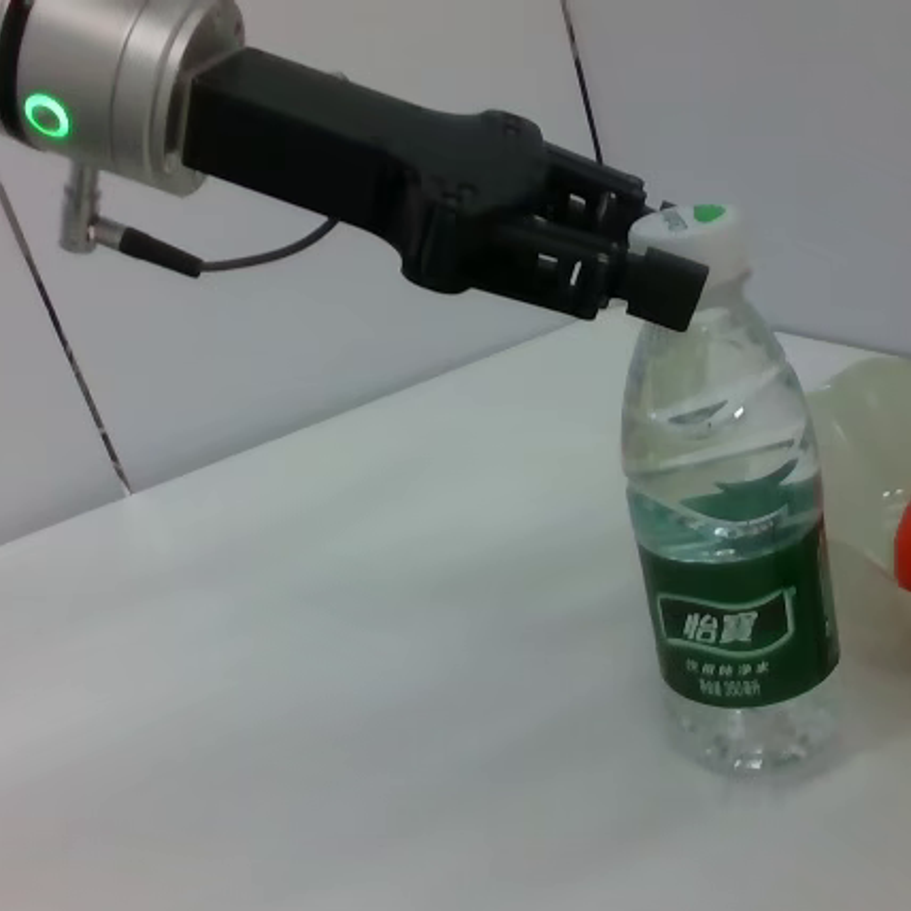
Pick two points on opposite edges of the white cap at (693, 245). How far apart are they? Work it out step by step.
True span ≈ 3.4 cm
Opposite edges: (631, 245), (748, 245)
Apparent span = 748 - 631 = 117 px
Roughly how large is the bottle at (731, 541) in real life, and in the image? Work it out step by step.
True span ≈ 18.1 cm
Opposite edges: (687, 207), (762, 769)
Apparent span = √((762 - 687)² + (769 - 207)²) = 567 px
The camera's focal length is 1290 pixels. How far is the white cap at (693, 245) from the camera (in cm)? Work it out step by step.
Depth = focal length · true span / apparent span = 1290 · 3.4 / 117 = 37.5 cm
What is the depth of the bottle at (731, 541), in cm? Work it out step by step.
Depth = focal length · true span / apparent span = 1290 · 18.1 / 567 = 41.2 cm
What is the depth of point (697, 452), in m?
0.383
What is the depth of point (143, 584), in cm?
72.3
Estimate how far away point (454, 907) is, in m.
0.408
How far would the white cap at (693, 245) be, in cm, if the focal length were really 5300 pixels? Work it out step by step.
Depth = focal length · true span / apparent span = 5300 · 3.4 / 117 = 154.0 cm
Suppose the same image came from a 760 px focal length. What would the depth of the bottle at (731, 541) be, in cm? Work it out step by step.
Depth = focal length · true span / apparent span = 760 · 18.1 / 567 = 24.3 cm
